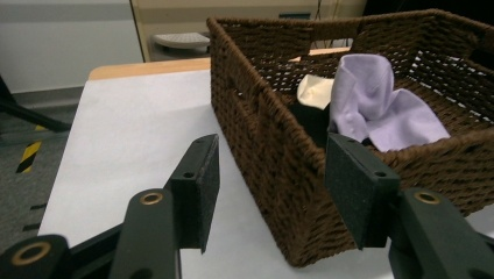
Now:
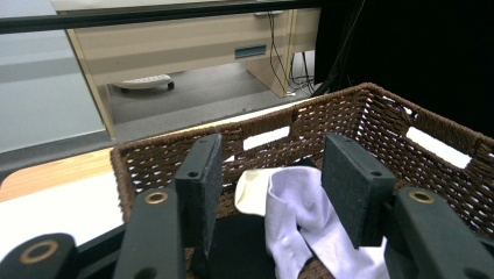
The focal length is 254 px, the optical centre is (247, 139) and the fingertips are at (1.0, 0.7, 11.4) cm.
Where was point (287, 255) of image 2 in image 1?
[348, 129]
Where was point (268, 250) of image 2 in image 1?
[332, 121]
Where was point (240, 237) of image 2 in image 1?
[303, 119]
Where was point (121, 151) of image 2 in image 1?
[218, 21]
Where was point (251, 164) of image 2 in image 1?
[314, 68]
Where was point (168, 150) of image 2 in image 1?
[249, 33]
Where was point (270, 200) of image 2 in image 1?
[341, 73]
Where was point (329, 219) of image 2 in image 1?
[386, 111]
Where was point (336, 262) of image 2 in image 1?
[389, 147]
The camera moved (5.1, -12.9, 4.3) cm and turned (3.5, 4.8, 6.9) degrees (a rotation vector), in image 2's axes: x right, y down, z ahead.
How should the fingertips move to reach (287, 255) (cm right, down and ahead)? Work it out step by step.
Match in image 1: (348, 129)
Lens distortion: small
Without the rotation = (348, 129) rotated by (-3.5, -4.8, -6.9) degrees = (323, 134)
Shift in y = 134 - 255 = -121 px
Pixels from centre = 134 - 139 = -5 px
Depth = (focal length * move down - pixels from centre * move ahead) / shift = (254 * (-12.9) - (-5) * 4.3) / (-121) = (-3276.6 - (-21.5)) / (-121) = -3255.1 / (-121) = 26.9 cm
Right of the camera = (x - centre x) * depth / focal length = (287 - 247) * 26.9 / 254 = 4.2 cm
Down from the camera = (y - centre y) * depth / focal length = (255 - 139) * 26.9 / 254 = 12.3 cm
From the fingertips = (right, down, depth) - fingertips = (4.2, 12.3, 26.9) - (1.0, 0.7, 11.4) = (3.2, 11.6, 15.5) cm
Between the fingers? no
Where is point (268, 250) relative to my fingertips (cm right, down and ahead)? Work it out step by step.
Match in image 1: (332, 121)
Lens distortion: small
Without the rotation = (332, 121) rotated by (-3.5, -4.8, -6.9) degrees = (307, 128)
Shift in y = 128 - 250 = -122 px
Pixels from centre = 128 - 139 = -11 px
Depth = (focal length * move down - pixels from centre * move ahead) / shift = (254 * (-12.9) - (-11) * 4.3) / (-122) = (-3276.6 - (-47.3)) / (-122) = -3229.3 / (-122) = 26.5 cm
Right of the camera = (x - centre x) * depth / focal length = (268 - 247) * 26.5 / 254 = 2.2 cm
Down from the camera = (y - centre y) * depth / focal length = (250 - 139) * 26.5 / 254 = 11.6 cm
From the fingertips = (right, down, depth) - fingertips = (2.2, 11.6, 26.5) - (1.0, 0.7, 11.4) = (1.2, 10.9, 15.1) cm
Between the fingers? no
